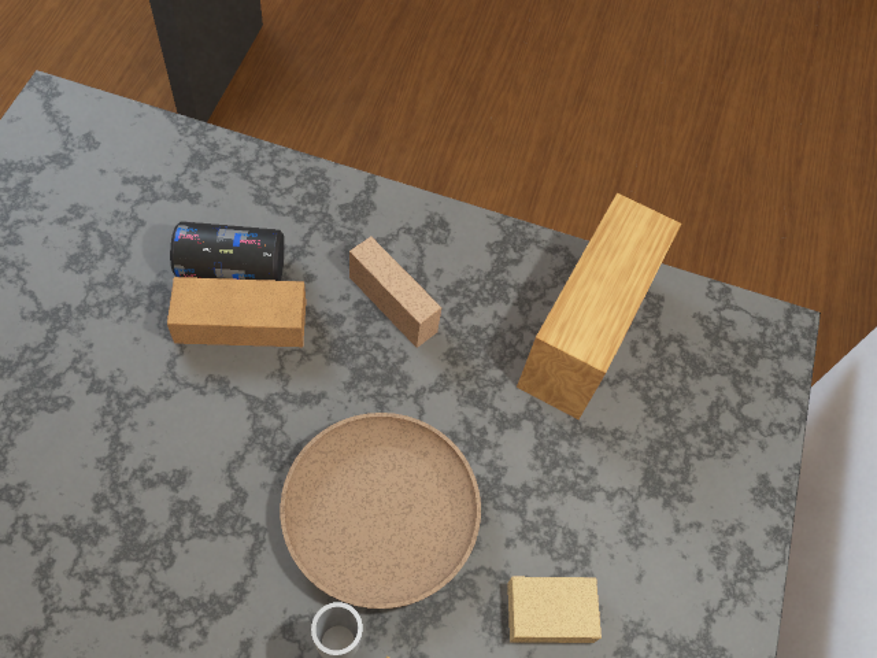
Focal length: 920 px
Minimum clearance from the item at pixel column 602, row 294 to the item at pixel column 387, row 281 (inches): 4.5
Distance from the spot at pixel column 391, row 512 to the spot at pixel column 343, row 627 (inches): 5.0
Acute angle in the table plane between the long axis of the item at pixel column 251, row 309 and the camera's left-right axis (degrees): 0
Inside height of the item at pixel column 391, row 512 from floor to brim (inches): 1.0
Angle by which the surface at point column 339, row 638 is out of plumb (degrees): 90
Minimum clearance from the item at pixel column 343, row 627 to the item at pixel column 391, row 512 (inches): 0.5
